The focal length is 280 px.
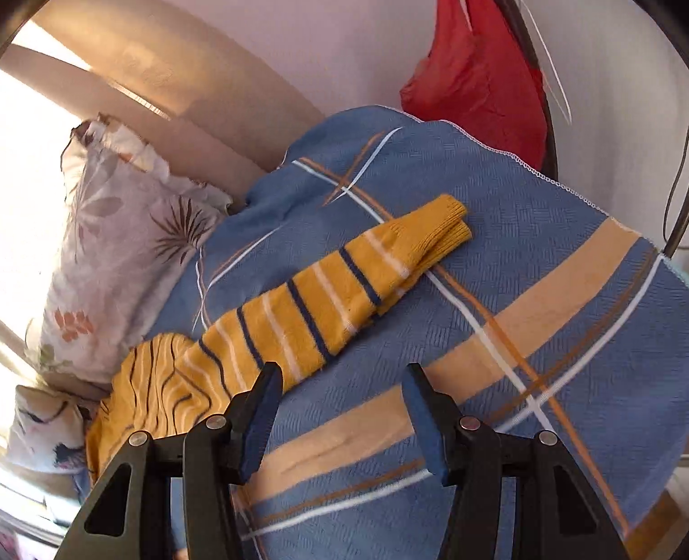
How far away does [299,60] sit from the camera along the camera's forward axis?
299 mm

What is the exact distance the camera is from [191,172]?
1.036 feet

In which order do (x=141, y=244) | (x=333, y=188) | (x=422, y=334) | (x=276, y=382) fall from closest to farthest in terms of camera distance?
1. (x=276, y=382)
2. (x=422, y=334)
3. (x=333, y=188)
4. (x=141, y=244)

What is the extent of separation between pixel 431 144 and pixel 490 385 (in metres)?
0.188

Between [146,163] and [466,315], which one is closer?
[466,315]

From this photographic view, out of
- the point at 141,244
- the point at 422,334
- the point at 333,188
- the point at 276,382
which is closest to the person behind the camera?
the point at 276,382

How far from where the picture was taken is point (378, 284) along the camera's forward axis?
149mm

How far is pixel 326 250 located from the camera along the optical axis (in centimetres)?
19.7

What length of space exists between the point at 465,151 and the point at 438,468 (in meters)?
0.205

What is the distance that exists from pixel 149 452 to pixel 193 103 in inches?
15.32

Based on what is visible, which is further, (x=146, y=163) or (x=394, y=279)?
(x=146, y=163)

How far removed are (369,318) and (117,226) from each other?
0.347 m

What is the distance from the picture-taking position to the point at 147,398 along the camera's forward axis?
260 millimetres

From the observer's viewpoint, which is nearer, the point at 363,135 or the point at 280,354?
the point at 280,354

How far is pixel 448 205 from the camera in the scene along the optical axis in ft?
0.491

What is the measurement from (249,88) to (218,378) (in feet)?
1.184

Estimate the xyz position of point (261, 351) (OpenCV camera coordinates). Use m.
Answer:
(-0.053, 0.046, 0.170)

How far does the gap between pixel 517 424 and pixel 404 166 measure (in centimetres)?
19.4

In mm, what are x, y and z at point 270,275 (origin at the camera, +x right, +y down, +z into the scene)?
(-60, -4, 219)

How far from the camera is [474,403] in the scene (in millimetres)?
103

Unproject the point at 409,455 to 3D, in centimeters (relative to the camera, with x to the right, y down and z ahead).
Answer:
(2.9, 7.7, 10.3)

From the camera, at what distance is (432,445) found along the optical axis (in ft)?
0.238

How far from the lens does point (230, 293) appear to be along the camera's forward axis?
0.239 m
